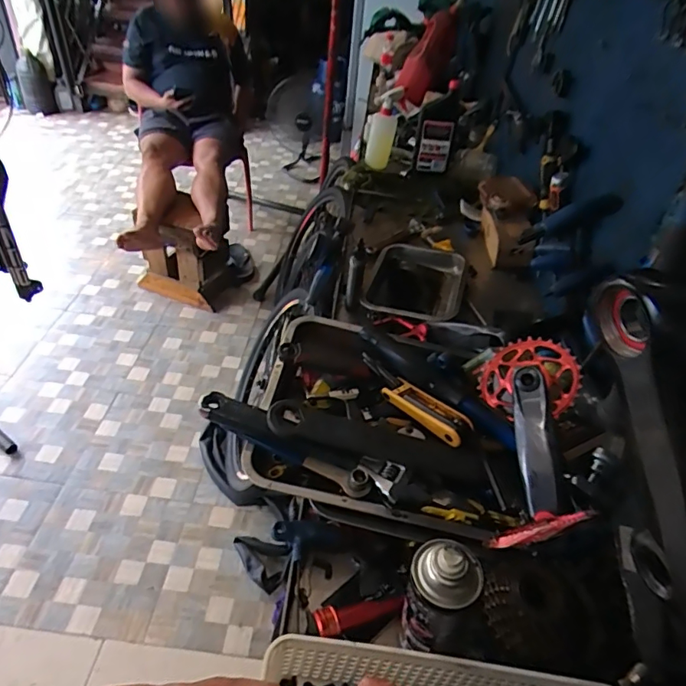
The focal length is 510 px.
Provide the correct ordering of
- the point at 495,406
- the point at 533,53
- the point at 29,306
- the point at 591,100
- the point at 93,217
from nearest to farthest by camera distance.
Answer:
the point at 495,406 < the point at 591,100 < the point at 533,53 < the point at 29,306 < the point at 93,217

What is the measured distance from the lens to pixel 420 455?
1.982ft

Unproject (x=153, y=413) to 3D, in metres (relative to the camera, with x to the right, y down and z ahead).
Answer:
(-0.684, 0.253, 1.824)

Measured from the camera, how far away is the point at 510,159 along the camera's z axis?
1307mm

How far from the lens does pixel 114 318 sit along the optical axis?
2.13 m

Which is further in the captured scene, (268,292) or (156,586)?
(268,292)

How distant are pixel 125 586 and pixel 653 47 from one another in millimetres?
1626

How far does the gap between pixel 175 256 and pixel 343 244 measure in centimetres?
137.9

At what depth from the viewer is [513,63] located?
1.39 metres

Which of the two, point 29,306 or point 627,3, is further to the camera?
point 29,306

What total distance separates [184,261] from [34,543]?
122.9 centimetres

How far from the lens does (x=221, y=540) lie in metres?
1.49

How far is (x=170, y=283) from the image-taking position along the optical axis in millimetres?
2264

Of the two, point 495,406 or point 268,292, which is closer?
point 495,406

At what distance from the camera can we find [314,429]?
1.916ft

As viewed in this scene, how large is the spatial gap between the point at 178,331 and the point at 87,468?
0.73 m

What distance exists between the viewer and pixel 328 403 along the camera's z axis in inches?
26.35

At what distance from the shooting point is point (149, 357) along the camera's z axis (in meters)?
2.02

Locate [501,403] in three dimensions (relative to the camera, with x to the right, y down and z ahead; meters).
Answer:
(0.207, 0.080, 0.660)

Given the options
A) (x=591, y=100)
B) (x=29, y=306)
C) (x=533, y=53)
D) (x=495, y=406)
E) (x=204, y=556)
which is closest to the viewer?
(x=495, y=406)

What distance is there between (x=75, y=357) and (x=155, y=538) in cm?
87.7

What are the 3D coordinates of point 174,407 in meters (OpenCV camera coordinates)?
(-0.610, 0.234, 1.827)

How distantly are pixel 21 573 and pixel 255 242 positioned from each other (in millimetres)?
1856
